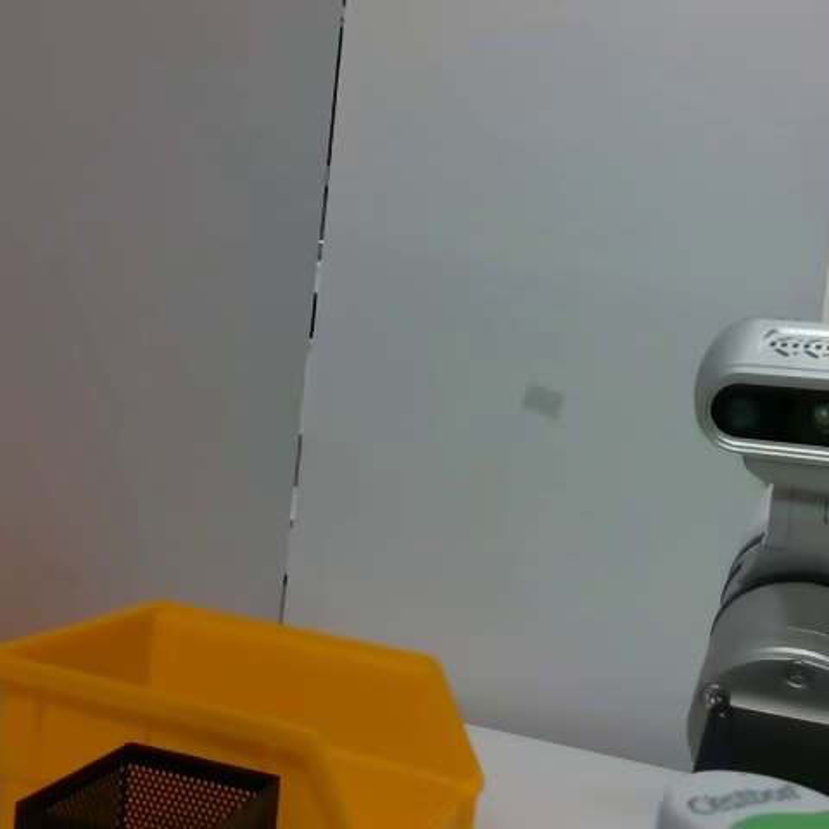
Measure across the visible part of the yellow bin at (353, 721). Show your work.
True size ≈ 22.7 cm
Edge pixels: (0, 715), (458, 715)
Size in pixels = 458 - 0 = 458 px
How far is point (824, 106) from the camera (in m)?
0.786
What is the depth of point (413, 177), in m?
0.844
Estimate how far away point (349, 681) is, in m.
0.581
